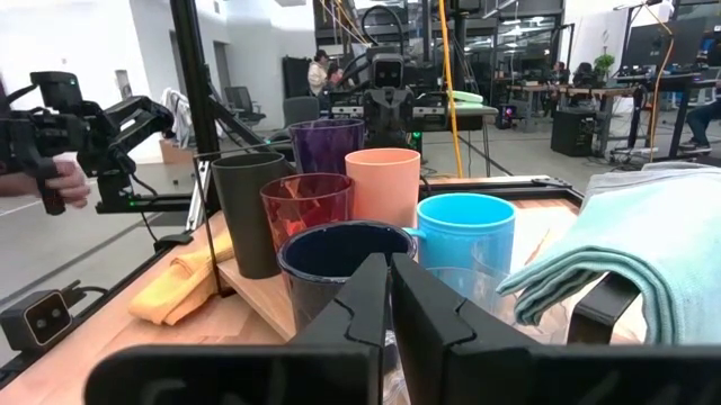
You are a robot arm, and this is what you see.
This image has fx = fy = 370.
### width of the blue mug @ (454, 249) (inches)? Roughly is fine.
About 3 inches across.

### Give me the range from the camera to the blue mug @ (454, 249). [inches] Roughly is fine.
About 12 inches.

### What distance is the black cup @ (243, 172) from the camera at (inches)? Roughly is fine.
Close to 15 inches.

